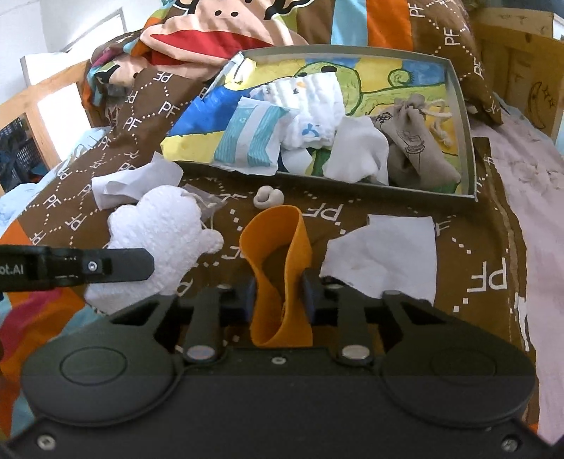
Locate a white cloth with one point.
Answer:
(314, 102)

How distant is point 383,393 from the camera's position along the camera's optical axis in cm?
4.2

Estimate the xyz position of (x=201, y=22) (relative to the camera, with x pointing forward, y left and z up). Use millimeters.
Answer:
(364, 140, 350)

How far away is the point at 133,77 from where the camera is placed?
37.3 cm

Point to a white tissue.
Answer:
[384,254]

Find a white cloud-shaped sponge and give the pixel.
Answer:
(166,230)

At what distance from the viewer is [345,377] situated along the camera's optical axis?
1.88 inches

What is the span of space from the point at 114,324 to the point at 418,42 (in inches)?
17.95

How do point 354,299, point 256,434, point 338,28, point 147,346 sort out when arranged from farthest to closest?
point 338,28, point 354,299, point 147,346, point 256,434

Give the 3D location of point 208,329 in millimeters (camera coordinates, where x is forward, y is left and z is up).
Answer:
(67, 20, -31)

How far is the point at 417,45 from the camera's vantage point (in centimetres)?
29.6

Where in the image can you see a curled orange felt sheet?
[279, 247]

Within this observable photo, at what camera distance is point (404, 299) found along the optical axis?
8.1 cm

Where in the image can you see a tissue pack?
(249,138)

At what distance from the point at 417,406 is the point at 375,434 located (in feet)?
0.035

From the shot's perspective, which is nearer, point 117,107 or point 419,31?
point 419,31

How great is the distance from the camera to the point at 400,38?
301 mm

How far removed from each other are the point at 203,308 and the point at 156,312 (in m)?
0.016

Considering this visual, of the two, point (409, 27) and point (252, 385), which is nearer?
point (252, 385)

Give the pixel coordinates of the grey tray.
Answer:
[465,117]

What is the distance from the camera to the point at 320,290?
9.9 centimetres

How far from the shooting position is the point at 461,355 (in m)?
0.047
